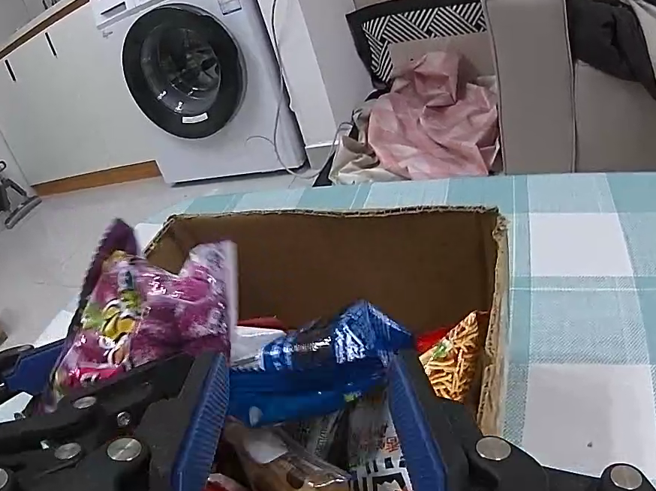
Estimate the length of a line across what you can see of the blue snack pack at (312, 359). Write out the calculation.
Actual size: about 3.5 cm
Edge pixels: (299, 330), (336, 410)
Size in pixels = sqrt((336 - 299)^2 + (410 - 330)^2) = 88 px
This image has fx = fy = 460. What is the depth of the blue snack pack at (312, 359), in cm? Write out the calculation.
Depth = focal length * actual size / size in pixels = 460 * 3.5 / 88 = 18.3 cm
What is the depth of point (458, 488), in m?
0.071
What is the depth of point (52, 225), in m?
2.172
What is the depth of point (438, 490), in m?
0.070
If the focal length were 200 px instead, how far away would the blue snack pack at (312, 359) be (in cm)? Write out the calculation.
Depth = focal length * actual size / size in pixels = 200 * 3.5 / 88 = 8.0 cm
